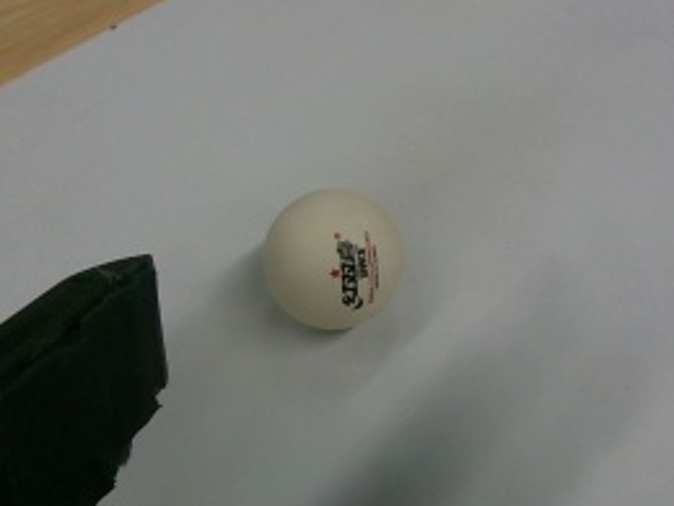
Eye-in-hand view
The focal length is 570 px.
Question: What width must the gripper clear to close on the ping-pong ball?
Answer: 37mm.

